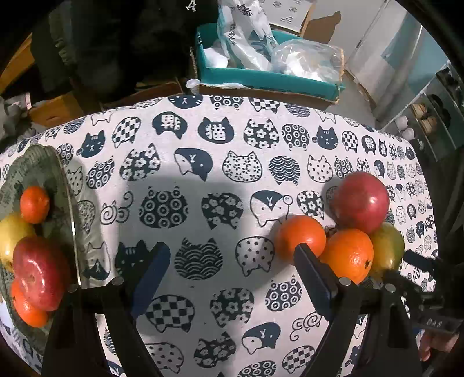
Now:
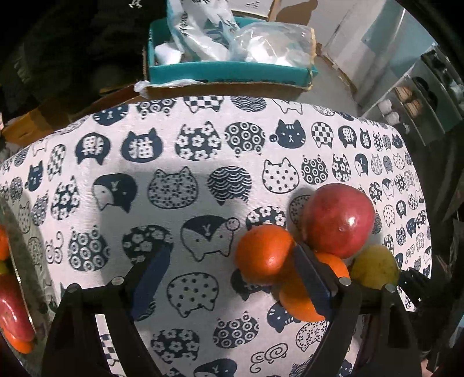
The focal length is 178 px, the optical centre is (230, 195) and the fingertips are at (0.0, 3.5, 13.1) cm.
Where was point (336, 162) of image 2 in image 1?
[359, 164]
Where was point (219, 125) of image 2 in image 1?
[277, 124]
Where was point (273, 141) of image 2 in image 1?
[315, 142]
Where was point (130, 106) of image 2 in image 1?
[204, 97]
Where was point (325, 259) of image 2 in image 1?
[354, 232]
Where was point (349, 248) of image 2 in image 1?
[370, 224]
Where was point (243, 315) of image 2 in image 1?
[291, 278]
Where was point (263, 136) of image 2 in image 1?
[308, 137]
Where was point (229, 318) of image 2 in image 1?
[280, 281]
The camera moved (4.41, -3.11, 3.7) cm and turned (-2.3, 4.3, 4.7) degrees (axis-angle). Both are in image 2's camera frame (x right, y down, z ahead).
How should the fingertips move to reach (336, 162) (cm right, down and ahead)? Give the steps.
Match in image 1: (359, 164)
Lens distortion: too large to triangulate
Depth by eye ≈ 19.6 cm
Right of the camera ≈ 13.4 cm
Down from the camera ≈ -4.2 cm
From the fingertips = (right, down, depth) - fingertips = (13.4, -4.2, 19.6) - (0.0, 3.5, 13.1) = (13.4, -7.7, 6.5) cm
Between the fingers? no
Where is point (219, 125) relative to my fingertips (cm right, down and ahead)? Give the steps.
Match in image 1: (277, 124)
Lens distortion: too large to triangulate
Depth by eye ≈ 15.9 cm
Right of the camera ≈ -1.1 cm
Down from the camera ≈ -6.6 cm
From the fingertips = (right, down, depth) - fingertips = (-1.1, -6.6, 15.9) - (0.0, 3.5, 13.1) = (-1.1, -10.1, 2.8) cm
Between the fingers? no
